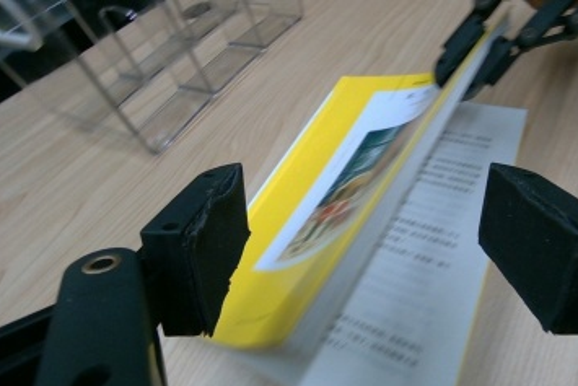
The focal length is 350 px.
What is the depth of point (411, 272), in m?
0.197
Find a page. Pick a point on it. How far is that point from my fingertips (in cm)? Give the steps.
Where the fingertips would meet: at (371, 201), depth ≈ 11.2 cm
Page: at (396, 337), depth ≈ 17.8 cm
Forward = object depth − fingertip depth = 17.8 − 11.2 = 6.6 cm
Right of the fingertips ≈ 1.8 cm
Down from the fingertips ≈ 7.0 cm
Straight-line distance = √(forward² + right² + down²) = √(6.6² + 1.8² + 7.0²) = 9.8 cm
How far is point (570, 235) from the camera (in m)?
0.071
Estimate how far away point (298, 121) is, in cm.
29.3
